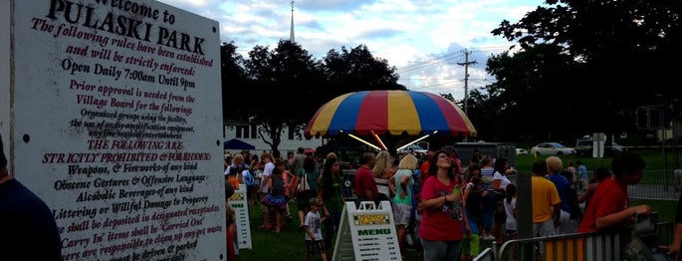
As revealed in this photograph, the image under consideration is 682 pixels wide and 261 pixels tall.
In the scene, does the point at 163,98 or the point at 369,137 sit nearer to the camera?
the point at 163,98

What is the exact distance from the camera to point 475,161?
17.3m

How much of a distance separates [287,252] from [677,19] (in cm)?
1314

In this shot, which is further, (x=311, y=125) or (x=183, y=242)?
(x=311, y=125)

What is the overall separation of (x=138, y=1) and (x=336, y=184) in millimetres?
8901

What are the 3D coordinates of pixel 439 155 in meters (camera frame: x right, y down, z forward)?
(1.13, 0.29, 8.08)

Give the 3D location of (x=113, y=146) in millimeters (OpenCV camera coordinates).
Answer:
(-1039, 75, 3205)

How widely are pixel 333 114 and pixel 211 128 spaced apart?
17.8 meters

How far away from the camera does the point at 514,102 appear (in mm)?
75562

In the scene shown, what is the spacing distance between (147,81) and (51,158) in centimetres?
70

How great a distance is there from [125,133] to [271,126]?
65097 mm

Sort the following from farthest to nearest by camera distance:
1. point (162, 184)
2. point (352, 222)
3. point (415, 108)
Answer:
point (415, 108) > point (352, 222) > point (162, 184)

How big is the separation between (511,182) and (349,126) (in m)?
6.95

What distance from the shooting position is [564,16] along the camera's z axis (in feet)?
72.9

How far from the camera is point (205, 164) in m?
3.81

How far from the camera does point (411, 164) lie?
11.9 metres

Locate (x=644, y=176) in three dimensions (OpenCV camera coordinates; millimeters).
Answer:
(12911, 1968, 29906)

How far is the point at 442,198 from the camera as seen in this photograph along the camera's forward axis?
25.4ft

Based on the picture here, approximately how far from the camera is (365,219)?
9.31 metres

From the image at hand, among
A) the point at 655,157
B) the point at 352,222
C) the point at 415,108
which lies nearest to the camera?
the point at 352,222

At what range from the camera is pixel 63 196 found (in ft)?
9.73

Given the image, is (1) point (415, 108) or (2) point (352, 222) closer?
(2) point (352, 222)

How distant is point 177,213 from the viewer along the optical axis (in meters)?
3.58
